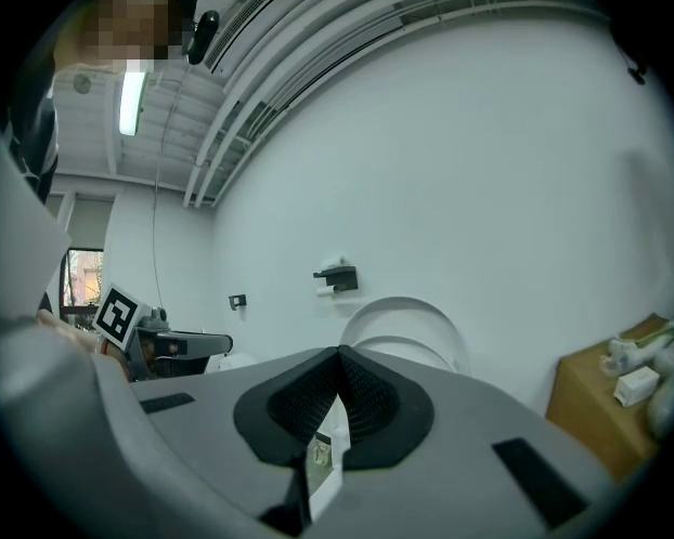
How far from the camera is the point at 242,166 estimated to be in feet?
5.28

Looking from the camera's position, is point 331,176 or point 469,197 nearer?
point 469,197

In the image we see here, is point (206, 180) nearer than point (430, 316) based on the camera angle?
No

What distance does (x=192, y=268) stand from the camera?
1.80 metres

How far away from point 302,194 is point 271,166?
0.60m

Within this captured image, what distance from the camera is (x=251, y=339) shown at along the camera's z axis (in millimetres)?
1272

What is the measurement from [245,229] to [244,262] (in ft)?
1.00

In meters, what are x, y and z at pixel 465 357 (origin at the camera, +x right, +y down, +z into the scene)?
(0.272, 0.188, 0.271)

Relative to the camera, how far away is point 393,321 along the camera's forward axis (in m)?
0.41

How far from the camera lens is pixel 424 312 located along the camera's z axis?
367 millimetres

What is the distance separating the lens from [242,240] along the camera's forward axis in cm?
142.1

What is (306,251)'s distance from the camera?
891mm

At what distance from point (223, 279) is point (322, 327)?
61.08 inches

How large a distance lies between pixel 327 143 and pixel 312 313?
0.98m

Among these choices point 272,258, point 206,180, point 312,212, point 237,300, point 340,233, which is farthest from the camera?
point 206,180

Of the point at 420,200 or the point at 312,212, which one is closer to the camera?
the point at 420,200

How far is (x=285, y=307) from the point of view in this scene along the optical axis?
0.99 meters

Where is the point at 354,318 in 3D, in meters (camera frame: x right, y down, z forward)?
(0.050, 0.140, 0.452)

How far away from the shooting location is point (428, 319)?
35.7cm

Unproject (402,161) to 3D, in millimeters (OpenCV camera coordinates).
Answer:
(270, -445, 578)

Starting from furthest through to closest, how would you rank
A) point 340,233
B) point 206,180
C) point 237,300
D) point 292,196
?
1. point 206,180
2. point 237,300
3. point 292,196
4. point 340,233

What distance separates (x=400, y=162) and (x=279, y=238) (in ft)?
2.73

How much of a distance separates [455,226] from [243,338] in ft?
5.81
